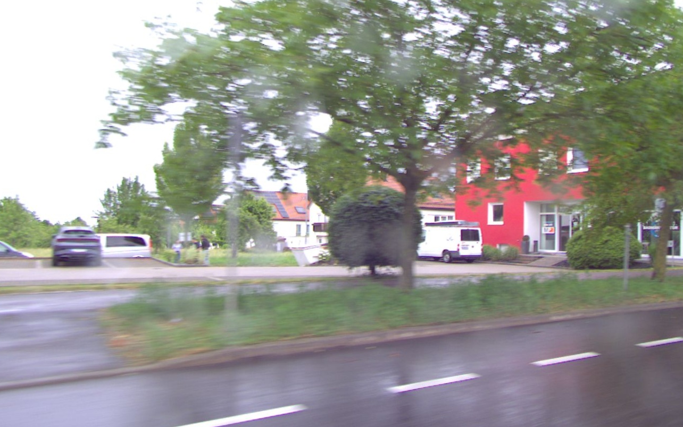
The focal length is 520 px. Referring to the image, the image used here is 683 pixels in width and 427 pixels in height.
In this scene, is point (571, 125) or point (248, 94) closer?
point (248, 94)

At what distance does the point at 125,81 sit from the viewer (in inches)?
308

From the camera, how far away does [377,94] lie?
6.72m

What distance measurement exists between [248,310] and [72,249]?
1545cm

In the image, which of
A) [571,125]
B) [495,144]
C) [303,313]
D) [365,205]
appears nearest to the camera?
[303,313]

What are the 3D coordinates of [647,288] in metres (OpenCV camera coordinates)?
(6.21, 1.47, 10.94)

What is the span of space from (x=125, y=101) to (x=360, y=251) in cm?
774

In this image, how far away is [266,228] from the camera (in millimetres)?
51898

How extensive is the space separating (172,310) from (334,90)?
3.84 meters

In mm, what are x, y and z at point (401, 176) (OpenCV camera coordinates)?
(1031, -620, 9111)

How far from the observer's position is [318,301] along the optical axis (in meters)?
7.70

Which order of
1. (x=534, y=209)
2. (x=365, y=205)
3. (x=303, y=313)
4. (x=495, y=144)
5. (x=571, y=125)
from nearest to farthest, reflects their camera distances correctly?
1. (x=303, y=313)
2. (x=571, y=125)
3. (x=495, y=144)
4. (x=365, y=205)
5. (x=534, y=209)

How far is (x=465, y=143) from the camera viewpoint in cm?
934

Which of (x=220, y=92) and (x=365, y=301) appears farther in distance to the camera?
(x=220, y=92)

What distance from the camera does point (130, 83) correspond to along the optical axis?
6.57 meters

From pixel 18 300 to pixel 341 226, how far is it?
308 inches

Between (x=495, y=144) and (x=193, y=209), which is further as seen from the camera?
(x=495, y=144)

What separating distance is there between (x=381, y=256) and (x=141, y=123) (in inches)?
325

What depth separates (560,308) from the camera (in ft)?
28.2

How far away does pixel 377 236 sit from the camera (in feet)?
45.9

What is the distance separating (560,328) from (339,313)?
3.29 meters

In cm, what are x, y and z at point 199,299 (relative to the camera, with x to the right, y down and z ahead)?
(-213, 123, 773)

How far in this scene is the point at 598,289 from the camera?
10.4 metres
